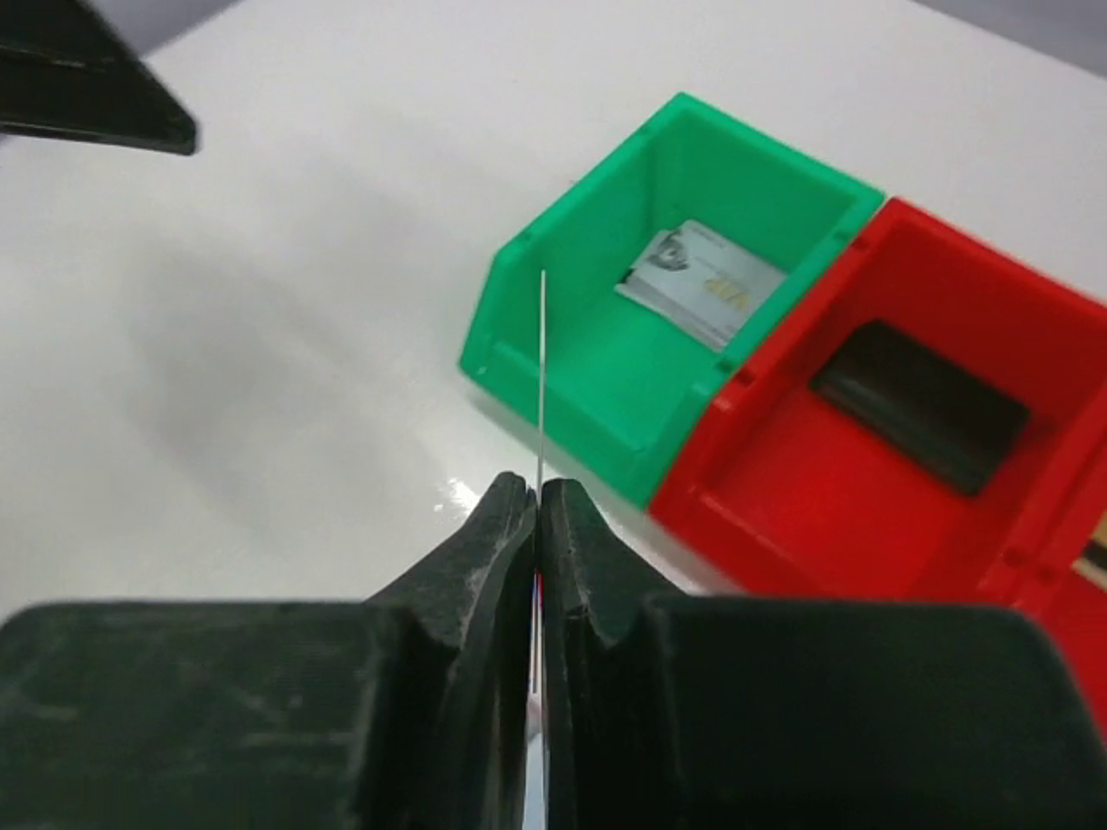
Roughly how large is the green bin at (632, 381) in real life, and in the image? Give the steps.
Real span ~ 17.0 cm
Edge pixels: (547, 411), (761, 135)
Span in the image = sqrt((761 - 547)**2 + (411 - 135)**2) = 349 px
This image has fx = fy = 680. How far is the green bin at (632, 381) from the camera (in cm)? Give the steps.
Depth = focal length * real span / span in the image = 680 * 17.0 / 349 = 33.1 cm
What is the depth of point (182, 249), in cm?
44.1
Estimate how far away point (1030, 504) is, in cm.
25.2
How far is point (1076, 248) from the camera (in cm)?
37.9
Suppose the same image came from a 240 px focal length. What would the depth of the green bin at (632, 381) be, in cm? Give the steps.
Depth = focal length * real span / span in the image = 240 * 17.0 / 349 = 11.7 cm
